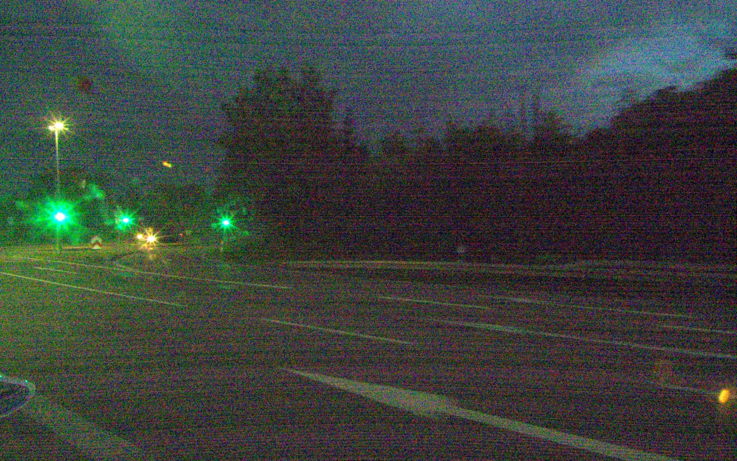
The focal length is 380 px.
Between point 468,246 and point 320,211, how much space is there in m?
10.3

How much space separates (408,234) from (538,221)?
640 cm

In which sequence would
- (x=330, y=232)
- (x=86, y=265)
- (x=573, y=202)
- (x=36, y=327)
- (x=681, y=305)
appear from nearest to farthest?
(x=36, y=327) < (x=681, y=305) < (x=573, y=202) < (x=86, y=265) < (x=330, y=232)

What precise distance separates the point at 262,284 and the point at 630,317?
10.0 meters

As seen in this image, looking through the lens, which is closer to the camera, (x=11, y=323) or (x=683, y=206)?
(x=11, y=323)

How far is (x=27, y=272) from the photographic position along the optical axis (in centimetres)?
1491

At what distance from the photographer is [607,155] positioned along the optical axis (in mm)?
14048

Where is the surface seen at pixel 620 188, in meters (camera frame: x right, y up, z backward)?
(9.28, 1.72, -13.88)

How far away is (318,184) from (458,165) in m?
9.68

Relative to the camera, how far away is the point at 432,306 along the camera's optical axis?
8.61m

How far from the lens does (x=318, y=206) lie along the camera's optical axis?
24.0m

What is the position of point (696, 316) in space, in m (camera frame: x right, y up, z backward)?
(6.91, -1.60, -7.96)

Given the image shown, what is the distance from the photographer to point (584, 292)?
457 inches

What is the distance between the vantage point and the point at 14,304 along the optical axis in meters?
8.44

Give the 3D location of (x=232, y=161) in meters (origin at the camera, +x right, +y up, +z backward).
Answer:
(-9.30, 4.97, -25.71)

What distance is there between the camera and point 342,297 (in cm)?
988

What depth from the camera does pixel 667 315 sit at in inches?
312

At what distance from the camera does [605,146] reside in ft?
53.8

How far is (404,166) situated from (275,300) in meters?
13.2

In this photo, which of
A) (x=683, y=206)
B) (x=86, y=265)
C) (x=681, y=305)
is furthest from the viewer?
(x=86, y=265)

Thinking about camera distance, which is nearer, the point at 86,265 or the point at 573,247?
the point at 573,247

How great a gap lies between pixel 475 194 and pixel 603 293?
8062 millimetres

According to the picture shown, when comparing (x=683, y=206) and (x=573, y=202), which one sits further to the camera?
(x=573, y=202)
